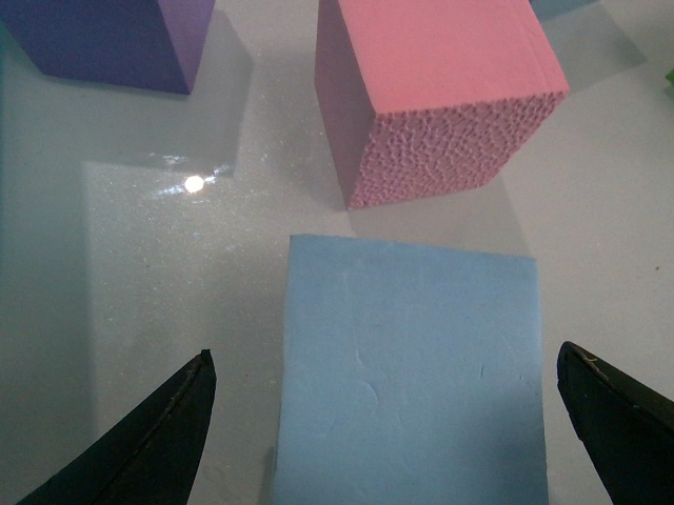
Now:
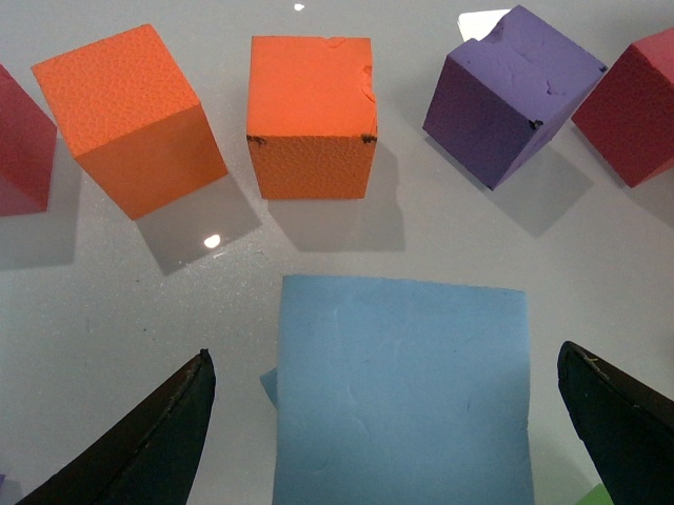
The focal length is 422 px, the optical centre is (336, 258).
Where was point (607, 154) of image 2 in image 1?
out of view
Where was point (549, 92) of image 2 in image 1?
out of view
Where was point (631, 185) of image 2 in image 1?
out of view
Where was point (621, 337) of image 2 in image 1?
out of view
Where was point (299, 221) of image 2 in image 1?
out of view
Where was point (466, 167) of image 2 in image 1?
out of view
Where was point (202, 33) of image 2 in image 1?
out of view
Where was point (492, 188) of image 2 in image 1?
out of view
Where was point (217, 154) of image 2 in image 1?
out of view
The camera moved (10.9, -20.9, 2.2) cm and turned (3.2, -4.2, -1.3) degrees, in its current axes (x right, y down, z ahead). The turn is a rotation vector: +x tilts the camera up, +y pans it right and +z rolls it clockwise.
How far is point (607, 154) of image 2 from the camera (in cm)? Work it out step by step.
Match in image 1: out of view, so can't triangulate
Depth by eye ~ 25.9 cm
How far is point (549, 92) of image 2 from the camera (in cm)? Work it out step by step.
Match in image 1: out of view, so can't triangulate
Depth by eye ~ 20.3 cm
